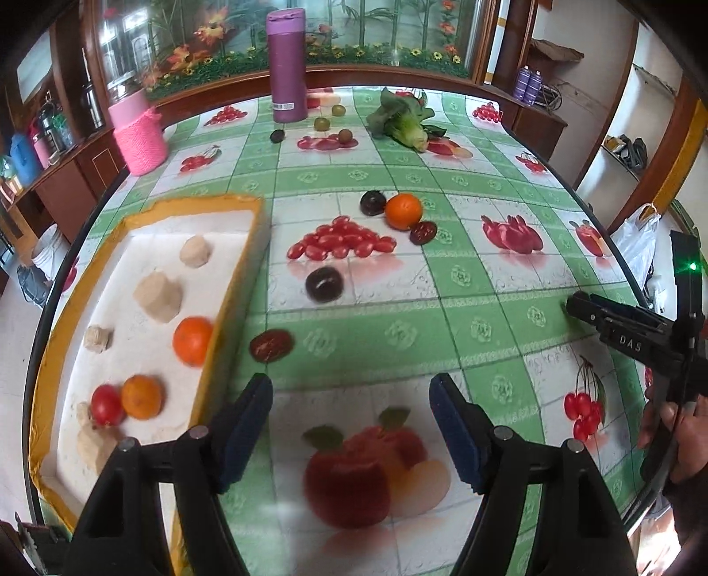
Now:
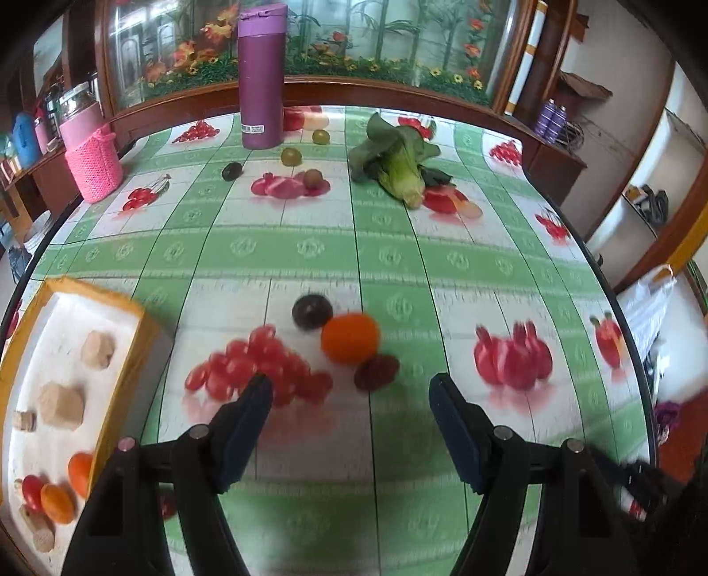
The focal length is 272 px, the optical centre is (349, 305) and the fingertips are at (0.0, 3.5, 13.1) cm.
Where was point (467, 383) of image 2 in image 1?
[483, 245]
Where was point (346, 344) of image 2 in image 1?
[403, 211]
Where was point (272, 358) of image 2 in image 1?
[351, 231]
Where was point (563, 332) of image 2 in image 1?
[547, 226]
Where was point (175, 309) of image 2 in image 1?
[267, 215]
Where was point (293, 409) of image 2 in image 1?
[373, 258]
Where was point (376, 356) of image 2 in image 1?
[422, 224]
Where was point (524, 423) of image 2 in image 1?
[530, 272]
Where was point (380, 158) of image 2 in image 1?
[392, 119]
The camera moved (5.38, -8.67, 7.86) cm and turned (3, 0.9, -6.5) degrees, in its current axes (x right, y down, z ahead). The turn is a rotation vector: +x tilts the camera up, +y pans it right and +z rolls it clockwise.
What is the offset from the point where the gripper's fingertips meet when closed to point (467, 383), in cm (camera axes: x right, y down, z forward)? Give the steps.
Match in image 1: (483, 245)
Lens distortion: too large to triangulate
Depth ~ 17.1 cm
Right of the camera ~ 8.2 cm
Down from the camera ~ 5.5 cm
From the fingertips = (right, down, depth) - fingertips = (8.2, 5.5, 17.1) - (0.0, 3.5, 13.1) = (8.2, 2.0, 4.0) cm
If I closed now, would that point be between the fingertips? no
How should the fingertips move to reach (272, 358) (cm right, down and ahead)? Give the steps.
Match in image 1: (351, 231)
Lens distortion: small
Without the rotation = (351, 231) rotated by (-3, -0.9, 6.5) degrees = (354, 247)
Parallax in y = 247 - 358 = -111 px
Pixels from centre = 247 - 305 = -58 px
Depth = (focal length * move down - pixels from centre * move ahead) / parallax = (272 * (-8.67) - (-58) * 7.86) / (-111) = (-2358.24 - (-455.88)) / (-111) = -1902.36 / (-111) = 17.1 cm
Right of the camera ~ -5.1 cm
Down from the camera ~ 3.5 cm
From the fingertips = (right, down, depth) - fingertips = (-5.1, 3.5, 17.1) - (0.0, 3.5, 13.1) = (-5.1, 0.0, 4.0) cm
If I closed now, would that point be between the fingertips? no
